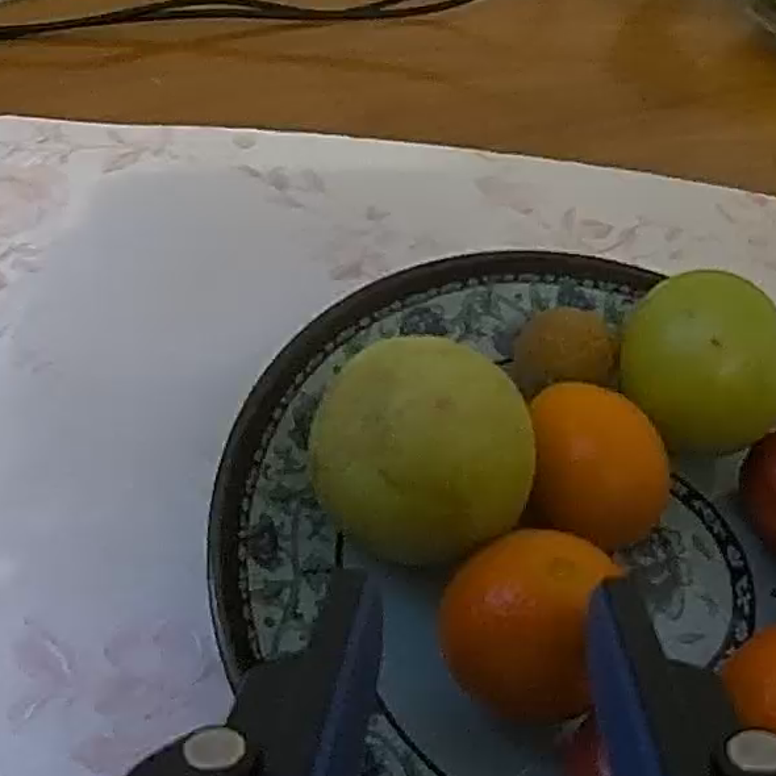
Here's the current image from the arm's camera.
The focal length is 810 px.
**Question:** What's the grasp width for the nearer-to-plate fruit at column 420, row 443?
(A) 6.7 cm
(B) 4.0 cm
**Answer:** (B) 4.0 cm

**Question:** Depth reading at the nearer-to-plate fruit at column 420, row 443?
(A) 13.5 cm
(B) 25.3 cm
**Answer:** (A) 13.5 cm

